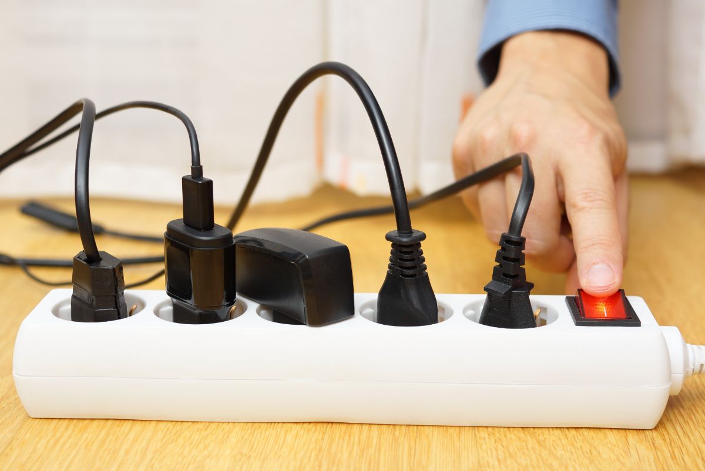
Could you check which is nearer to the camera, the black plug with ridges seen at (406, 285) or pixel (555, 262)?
black plug with ridges seen at (406, 285)
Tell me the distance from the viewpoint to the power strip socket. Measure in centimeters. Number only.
53.7
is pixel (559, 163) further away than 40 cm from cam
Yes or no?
Yes.
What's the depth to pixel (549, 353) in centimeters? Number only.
53.4
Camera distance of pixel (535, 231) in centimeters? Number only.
67.9
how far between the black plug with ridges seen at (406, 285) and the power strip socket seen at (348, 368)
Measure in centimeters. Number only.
5.6
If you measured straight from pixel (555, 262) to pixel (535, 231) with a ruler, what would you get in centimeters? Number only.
3.3
